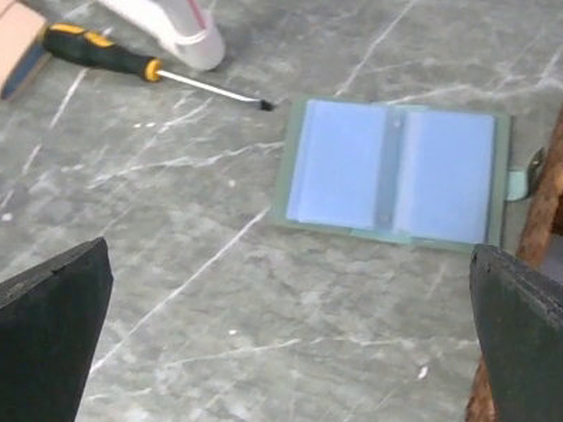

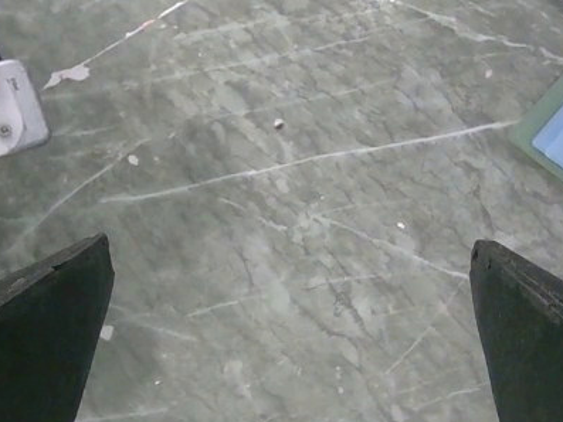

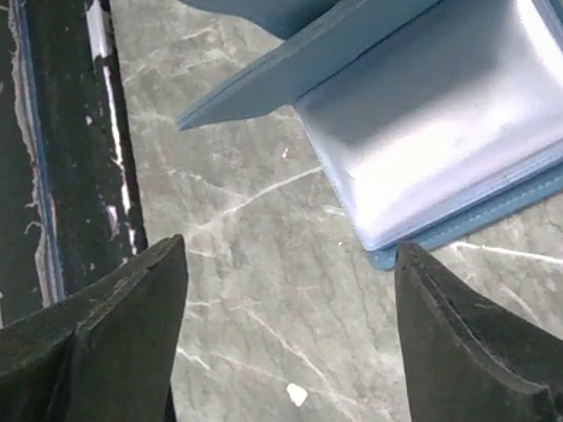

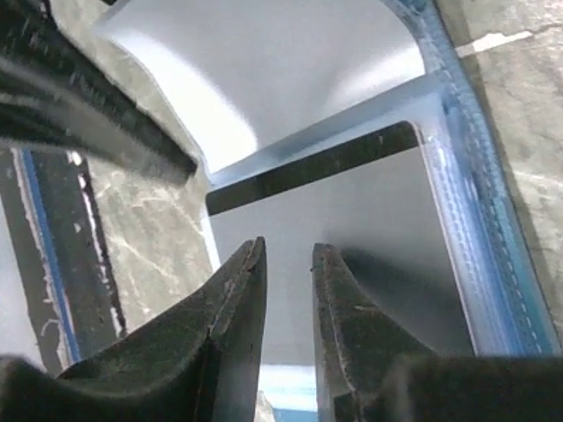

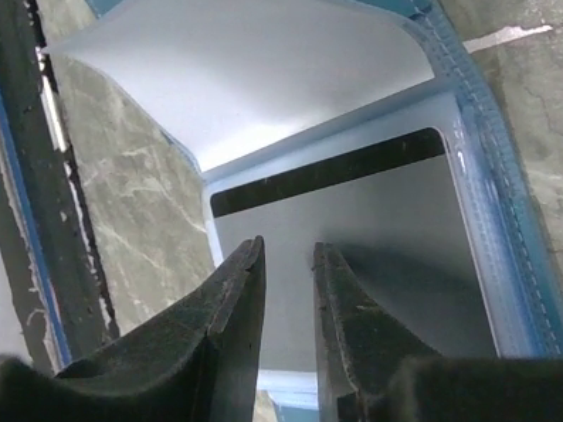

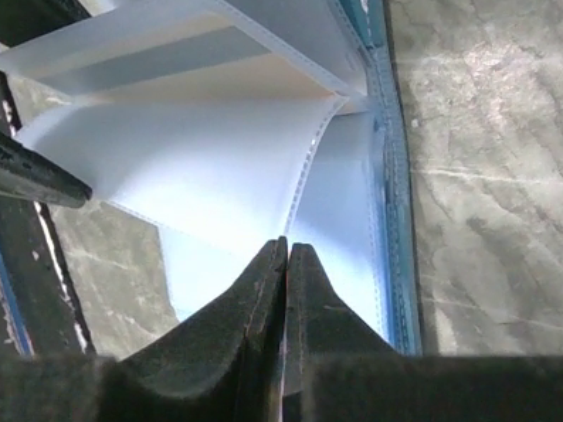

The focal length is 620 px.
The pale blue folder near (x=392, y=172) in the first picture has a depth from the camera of 0.43m.
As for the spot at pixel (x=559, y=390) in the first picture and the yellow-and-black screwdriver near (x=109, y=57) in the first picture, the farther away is the yellow-and-black screwdriver near (x=109, y=57) in the first picture.
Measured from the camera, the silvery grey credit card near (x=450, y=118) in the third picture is 0.20m away.
